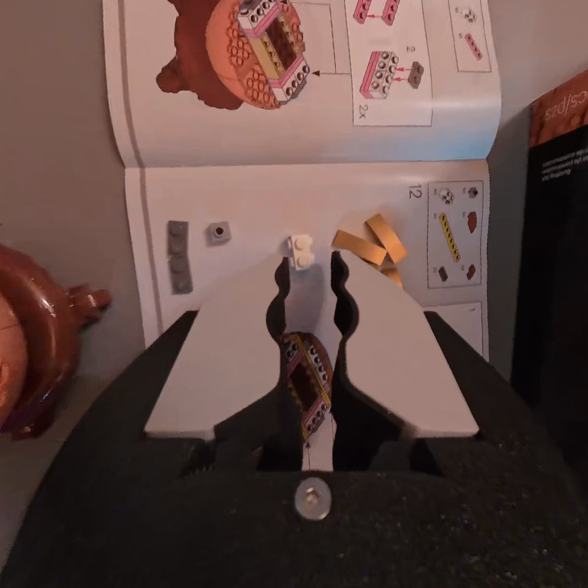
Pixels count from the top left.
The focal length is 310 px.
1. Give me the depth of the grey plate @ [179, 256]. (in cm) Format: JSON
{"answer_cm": 14.8}
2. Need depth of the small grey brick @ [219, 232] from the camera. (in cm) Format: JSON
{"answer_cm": 14.8}
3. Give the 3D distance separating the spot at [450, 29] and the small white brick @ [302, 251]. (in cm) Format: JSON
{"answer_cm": 12.9}
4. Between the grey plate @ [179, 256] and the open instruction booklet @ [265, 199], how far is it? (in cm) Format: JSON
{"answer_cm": 4.8}
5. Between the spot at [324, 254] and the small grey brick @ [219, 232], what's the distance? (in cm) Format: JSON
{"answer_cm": 5.1}
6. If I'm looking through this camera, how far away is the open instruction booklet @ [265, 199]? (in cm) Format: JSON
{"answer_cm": 15.0}
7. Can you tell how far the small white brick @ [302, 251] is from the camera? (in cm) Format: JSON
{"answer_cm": 14.8}
